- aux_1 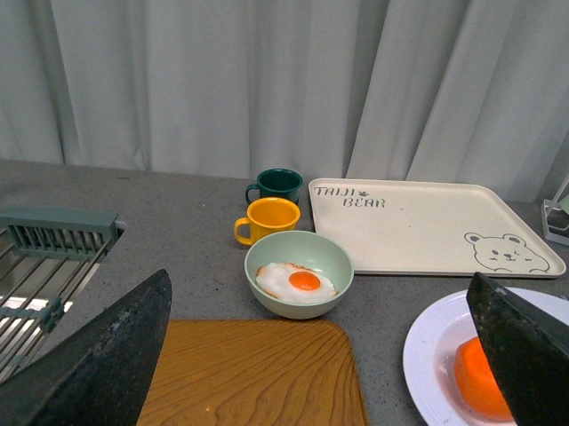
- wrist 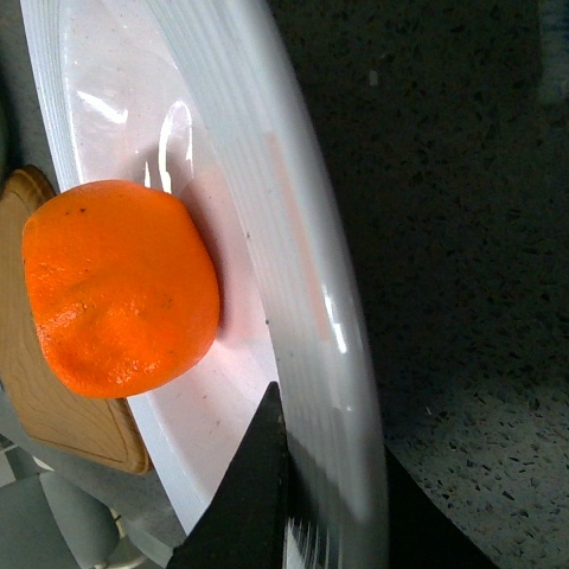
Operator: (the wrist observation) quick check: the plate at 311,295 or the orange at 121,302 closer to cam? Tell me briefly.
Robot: The plate.
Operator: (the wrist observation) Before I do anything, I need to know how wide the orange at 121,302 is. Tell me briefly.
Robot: Close to 5.9 centimetres.
